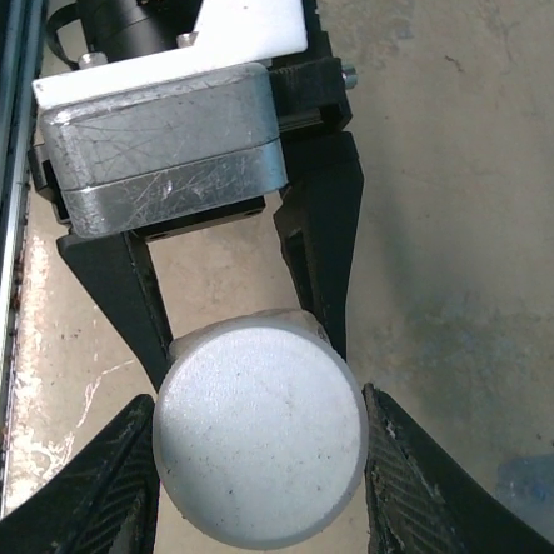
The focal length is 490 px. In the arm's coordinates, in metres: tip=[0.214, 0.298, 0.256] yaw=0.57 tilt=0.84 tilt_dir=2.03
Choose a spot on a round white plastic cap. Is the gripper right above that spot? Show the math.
Round white plastic cap: at (260, 422)
Where the gripper would land: (261, 418)
Offset right in the image ≈ -0.001 m
Offset up in the image ≈ 0.000 m
Image right, in the arm's axes = (cos(yaw), sin(yaw)) = (cos(0.57), sin(0.57)) = (0.842, 0.540)
Image up, in the arm's axes = (-sin(yaw), cos(yaw)) = (-0.540, 0.842)
Move = offset right * image right + offset up * image up = -0.001 * (0.842, 0.540) + 0.000 * (-0.540, 0.842) = (-0.001, -0.001) m
Target = tip + move = (0.214, 0.298) + (-0.001, -0.001) = (0.213, 0.297) m
Length of the move = sqrt((-0.001)^2 + (-0.001)^2) = 0.001 m
Lined up (within 0.02 m)? 0.001 < 0.02, so yes
